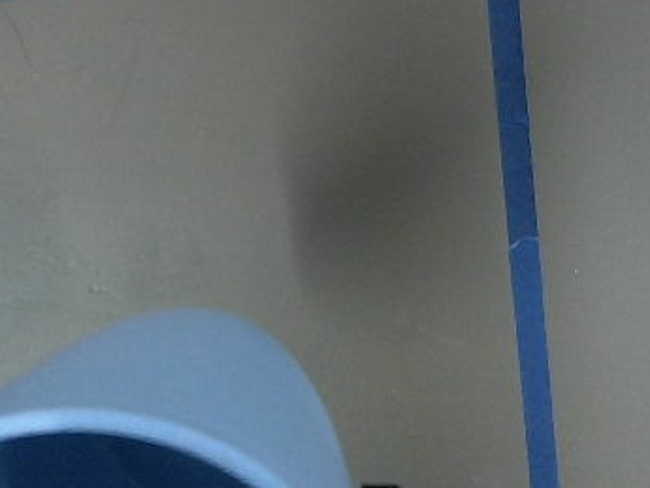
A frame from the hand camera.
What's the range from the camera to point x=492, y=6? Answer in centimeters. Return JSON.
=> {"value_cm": 28}
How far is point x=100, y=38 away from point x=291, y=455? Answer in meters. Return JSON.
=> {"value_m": 0.18}
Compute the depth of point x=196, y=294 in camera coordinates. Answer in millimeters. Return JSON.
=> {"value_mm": 292}
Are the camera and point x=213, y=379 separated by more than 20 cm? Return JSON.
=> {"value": false}
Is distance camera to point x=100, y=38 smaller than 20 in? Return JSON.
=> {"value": true}
